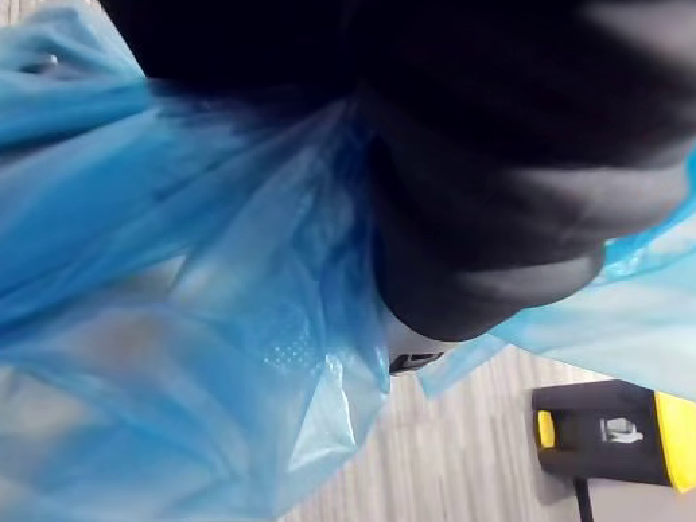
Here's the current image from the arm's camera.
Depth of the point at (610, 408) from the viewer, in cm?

About 119 cm

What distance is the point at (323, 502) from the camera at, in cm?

About 76 cm

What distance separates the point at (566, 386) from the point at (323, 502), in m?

About 0.97 m

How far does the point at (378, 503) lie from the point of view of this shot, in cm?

About 83 cm

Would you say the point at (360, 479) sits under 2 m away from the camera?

Yes

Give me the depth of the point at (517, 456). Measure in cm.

About 119 cm

